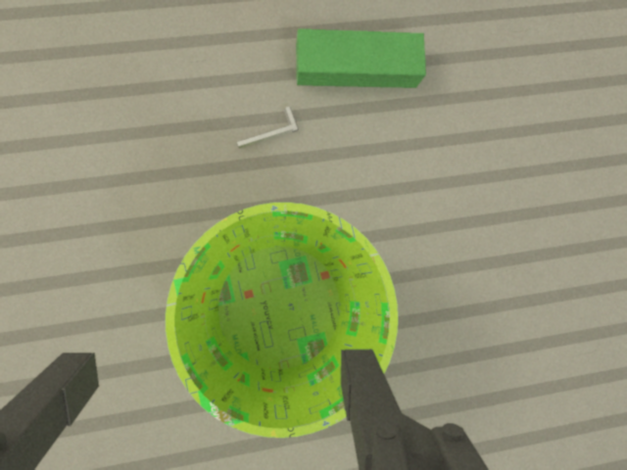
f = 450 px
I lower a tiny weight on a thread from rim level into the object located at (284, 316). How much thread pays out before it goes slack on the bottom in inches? 3.3 inches
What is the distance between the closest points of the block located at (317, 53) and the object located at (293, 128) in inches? 0.7 inches
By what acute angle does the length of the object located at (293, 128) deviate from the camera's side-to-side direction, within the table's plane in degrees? 20°
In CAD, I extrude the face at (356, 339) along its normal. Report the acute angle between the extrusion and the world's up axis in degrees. 82°
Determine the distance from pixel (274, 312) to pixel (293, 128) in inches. 4.9 inches
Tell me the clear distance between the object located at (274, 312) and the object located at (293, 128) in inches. 2.6 inches
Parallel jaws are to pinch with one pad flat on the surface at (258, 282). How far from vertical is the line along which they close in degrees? 0°
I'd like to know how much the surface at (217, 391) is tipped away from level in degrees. 84°
